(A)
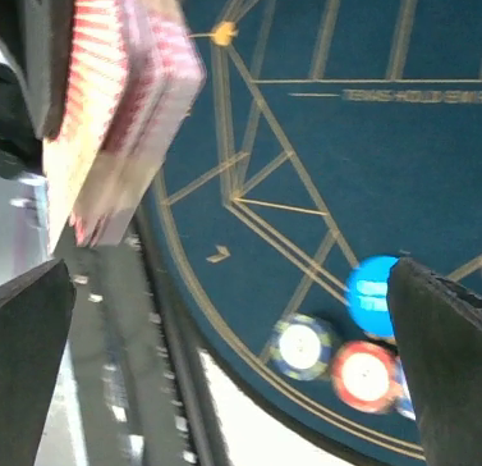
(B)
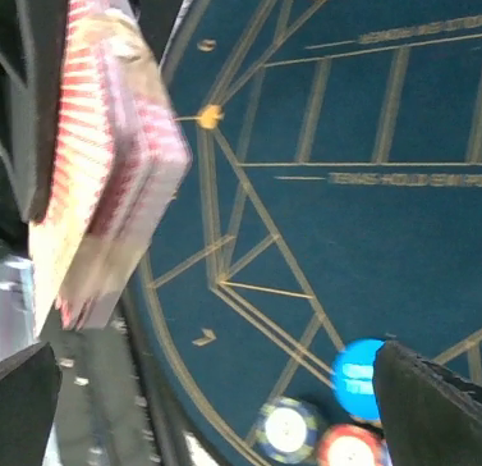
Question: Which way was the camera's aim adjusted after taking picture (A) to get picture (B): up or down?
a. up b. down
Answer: a

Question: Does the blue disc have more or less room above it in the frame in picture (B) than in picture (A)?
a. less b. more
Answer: b

